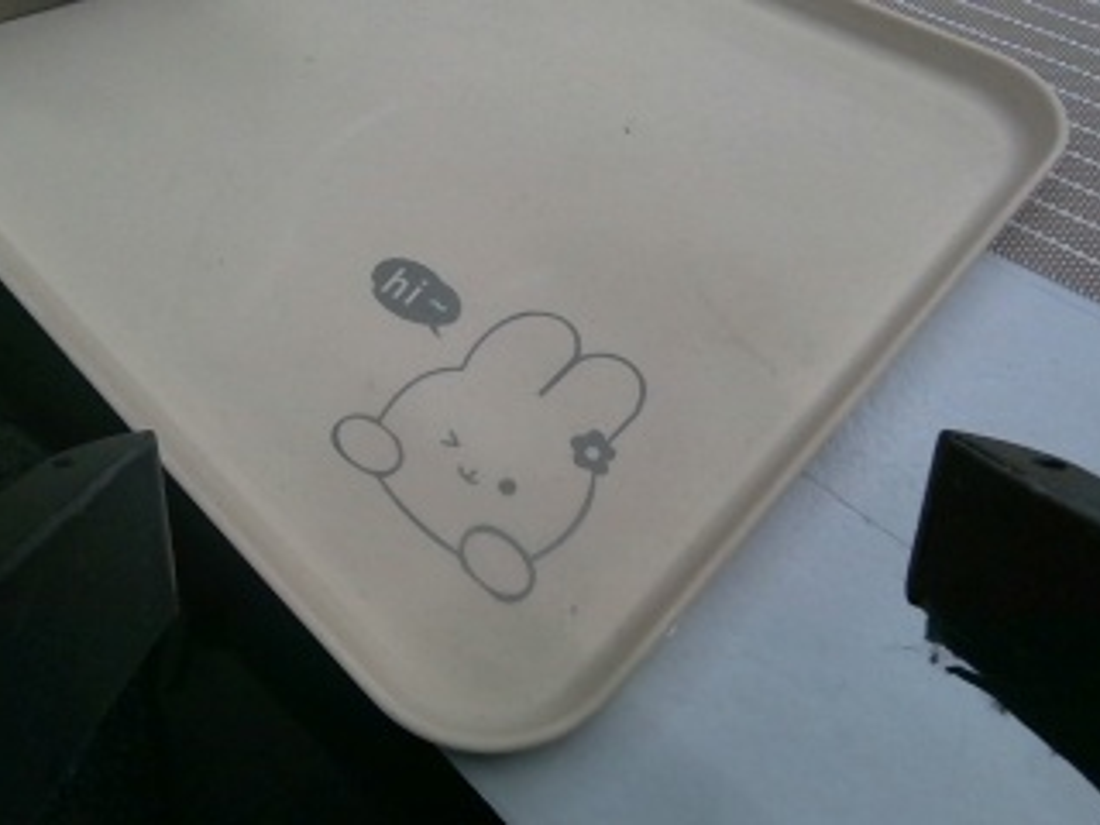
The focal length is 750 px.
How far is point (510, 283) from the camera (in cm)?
22.1
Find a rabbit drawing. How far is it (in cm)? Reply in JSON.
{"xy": [489, 455], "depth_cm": 19.5}
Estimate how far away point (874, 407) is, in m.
0.19
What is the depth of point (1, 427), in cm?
24.1
